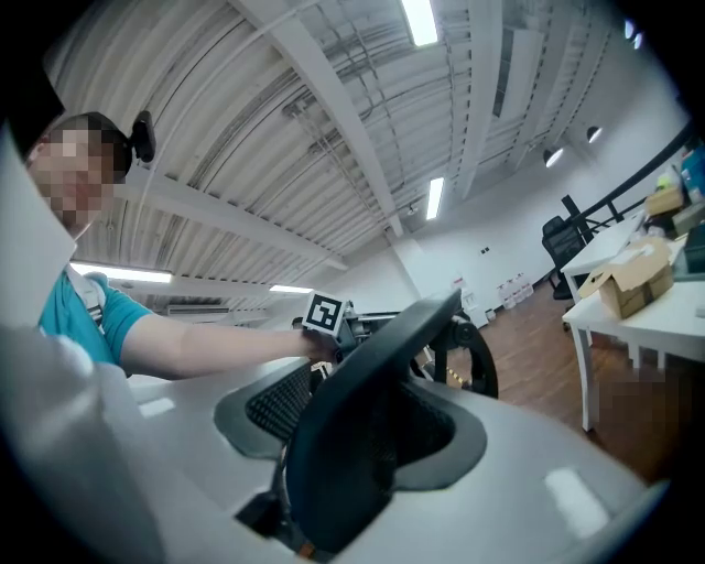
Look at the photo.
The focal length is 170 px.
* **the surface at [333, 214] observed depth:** 3.016 m
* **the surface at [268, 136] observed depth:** 1.468 m
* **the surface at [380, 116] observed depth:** 1.760 m
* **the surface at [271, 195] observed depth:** 2.123 m
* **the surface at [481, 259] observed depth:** 3.263 m
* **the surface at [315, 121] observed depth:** 1.531 m
